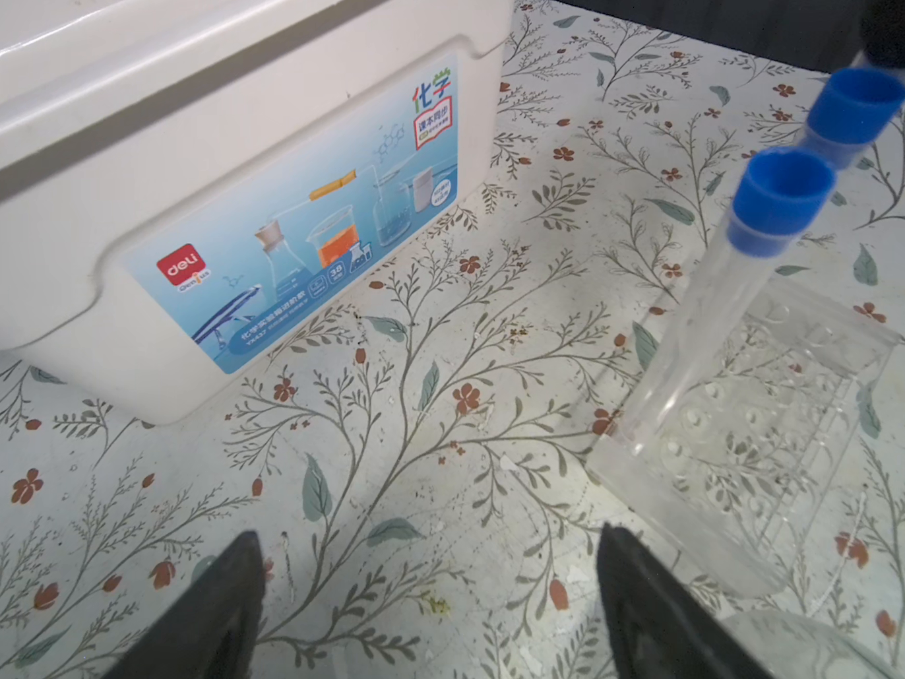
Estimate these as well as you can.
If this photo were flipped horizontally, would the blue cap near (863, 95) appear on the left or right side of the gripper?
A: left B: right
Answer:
A
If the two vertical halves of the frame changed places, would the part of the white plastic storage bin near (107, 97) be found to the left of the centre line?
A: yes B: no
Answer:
B
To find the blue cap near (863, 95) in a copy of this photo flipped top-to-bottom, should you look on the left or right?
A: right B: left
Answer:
A
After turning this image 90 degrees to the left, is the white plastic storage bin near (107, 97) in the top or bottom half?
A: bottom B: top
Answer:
A
